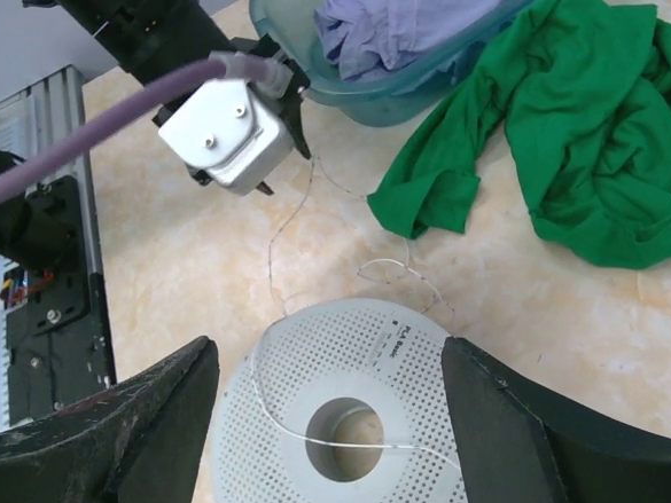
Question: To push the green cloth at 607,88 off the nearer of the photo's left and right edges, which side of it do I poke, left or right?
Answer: Left.

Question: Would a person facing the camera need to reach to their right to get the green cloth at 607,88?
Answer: No.

